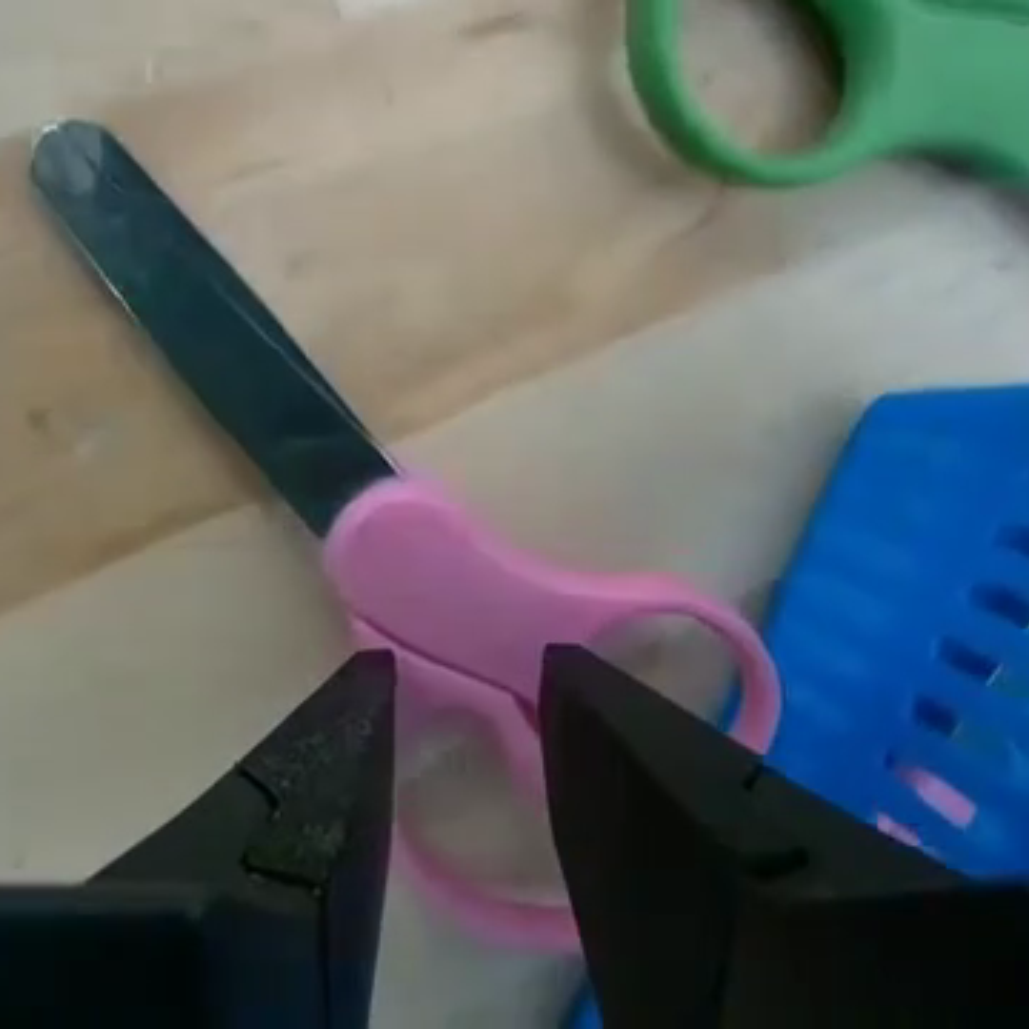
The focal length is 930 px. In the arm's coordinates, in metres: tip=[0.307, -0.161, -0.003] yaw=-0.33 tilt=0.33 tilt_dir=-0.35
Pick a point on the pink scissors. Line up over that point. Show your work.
Pink scissors: pixel (404, 575)
Spot straight below the gripper: (442, 653)
Gap right in the image ≈ -0.005 m
Gap up in the image ≈ 0.011 m
Image right, in the arm's axes = (cos(yaw), sin(yaw)) = (cos(-0.33), sin(-0.33)) = (0.946, -0.324)
Image up, in the arm's axes = (-sin(yaw), cos(yaw)) = (0.324, 0.946)
Move = gap right × image right + gap up × image up = -0.005 × (0.946, -0.324) + 0.011 × (0.324, 0.946) = (-0.001, 0.012) m
Goal = tip + move = (0.307, -0.161) + (-0.001, 0.012) = (0.306, -0.149) m
Length of the move = √((-0.001)² + 0.012²) = 0.012 m
Lined up before the move (within 0.02 m)? 0.012 < 0.02, so yes
